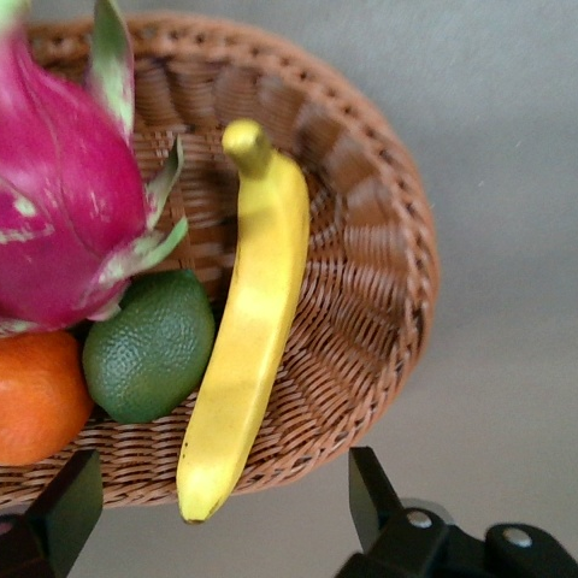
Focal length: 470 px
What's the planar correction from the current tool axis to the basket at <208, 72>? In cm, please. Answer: Move 1.0 cm to the left and 15.1 cm up.
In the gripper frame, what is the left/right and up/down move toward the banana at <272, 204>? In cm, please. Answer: To center the banana at <272, 204> on the tool axis, the gripper moves 1.9 cm to the right and 9.3 cm up.
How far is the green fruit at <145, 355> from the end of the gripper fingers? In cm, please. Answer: 8.5 cm, roughly.
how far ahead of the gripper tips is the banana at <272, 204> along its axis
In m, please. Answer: Close to 0.060 m.
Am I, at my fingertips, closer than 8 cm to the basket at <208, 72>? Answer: No
